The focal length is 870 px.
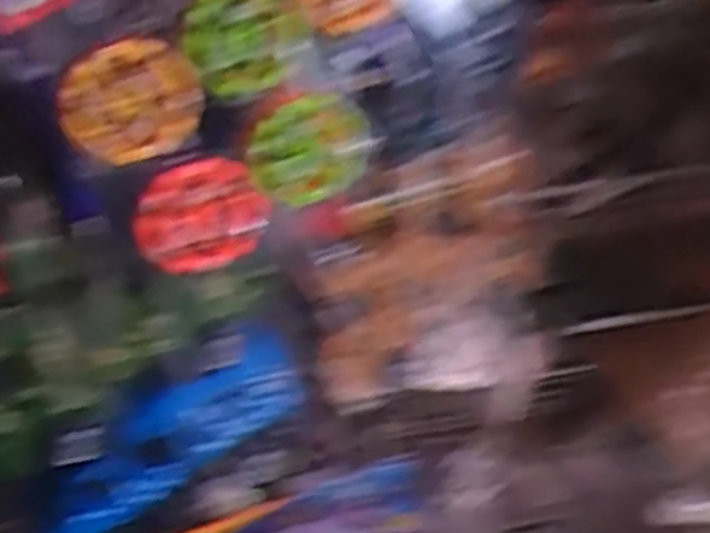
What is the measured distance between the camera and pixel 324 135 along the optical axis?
0.350 m

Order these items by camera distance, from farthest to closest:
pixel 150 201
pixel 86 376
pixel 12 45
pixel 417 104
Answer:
pixel 417 104 → pixel 86 376 → pixel 150 201 → pixel 12 45

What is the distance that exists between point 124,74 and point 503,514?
1.744ft

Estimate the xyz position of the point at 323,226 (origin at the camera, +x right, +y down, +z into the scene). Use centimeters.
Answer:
(-1.6, -2.1, 45.2)

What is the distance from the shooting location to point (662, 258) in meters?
0.675

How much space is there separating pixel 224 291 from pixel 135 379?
0.057m

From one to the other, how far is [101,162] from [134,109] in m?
0.025

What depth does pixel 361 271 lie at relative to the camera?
0.468 metres

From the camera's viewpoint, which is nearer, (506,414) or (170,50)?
(170,50)

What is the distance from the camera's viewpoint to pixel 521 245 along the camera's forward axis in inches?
20.33

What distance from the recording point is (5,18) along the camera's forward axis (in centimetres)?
30.4

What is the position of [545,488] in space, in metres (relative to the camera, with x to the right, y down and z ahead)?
(0.158, 0.184, 0.722)

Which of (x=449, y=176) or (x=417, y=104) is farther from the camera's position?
(x=449, y=176)

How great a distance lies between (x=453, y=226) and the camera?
501 mm

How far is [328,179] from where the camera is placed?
365 millimetres

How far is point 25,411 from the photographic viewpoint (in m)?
0.370

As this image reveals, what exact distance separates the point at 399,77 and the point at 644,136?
0.986 feet

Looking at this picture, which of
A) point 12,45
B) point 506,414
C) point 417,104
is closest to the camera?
point 12,45

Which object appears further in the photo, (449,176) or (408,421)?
(408,421)

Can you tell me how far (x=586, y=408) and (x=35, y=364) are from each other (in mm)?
494

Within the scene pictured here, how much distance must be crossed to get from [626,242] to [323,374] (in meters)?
0.303

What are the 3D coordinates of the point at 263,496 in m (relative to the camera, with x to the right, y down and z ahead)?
(-0.054, 0.136, 0.517)

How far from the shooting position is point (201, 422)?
43.4 centimetres
